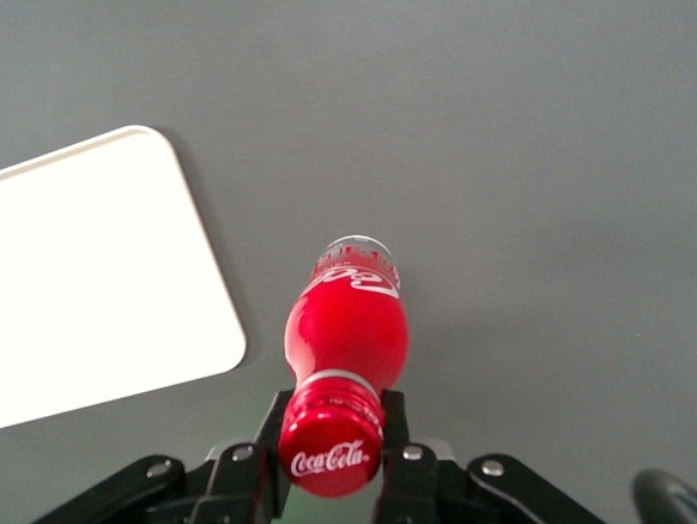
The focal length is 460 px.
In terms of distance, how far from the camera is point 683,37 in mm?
390

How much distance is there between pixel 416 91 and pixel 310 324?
1.043 feet

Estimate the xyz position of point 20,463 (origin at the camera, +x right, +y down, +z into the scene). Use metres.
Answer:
(-0.396, 0.244, 0.567)

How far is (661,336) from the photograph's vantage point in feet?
1.497

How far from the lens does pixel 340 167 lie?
1.465ft

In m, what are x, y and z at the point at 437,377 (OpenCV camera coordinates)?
(0.095, 0.122, 0.489)

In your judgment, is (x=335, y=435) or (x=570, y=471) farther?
(x=570, y=471)

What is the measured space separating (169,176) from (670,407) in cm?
57.0

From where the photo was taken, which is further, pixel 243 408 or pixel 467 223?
pixel 243 408

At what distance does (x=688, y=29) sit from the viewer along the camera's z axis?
38.9cm

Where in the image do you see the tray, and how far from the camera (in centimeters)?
[88, 276], 49.8 centimeters

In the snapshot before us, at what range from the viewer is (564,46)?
40.2 cm

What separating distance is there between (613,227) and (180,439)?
520mm

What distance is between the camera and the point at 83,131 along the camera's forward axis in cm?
46.2

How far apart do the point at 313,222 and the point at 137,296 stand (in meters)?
0.208

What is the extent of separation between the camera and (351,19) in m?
0.414

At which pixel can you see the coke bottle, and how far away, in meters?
[344, 341], 0.162 meters

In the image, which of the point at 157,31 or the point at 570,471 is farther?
the point at 570,471

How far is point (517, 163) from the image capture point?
1.410 ft
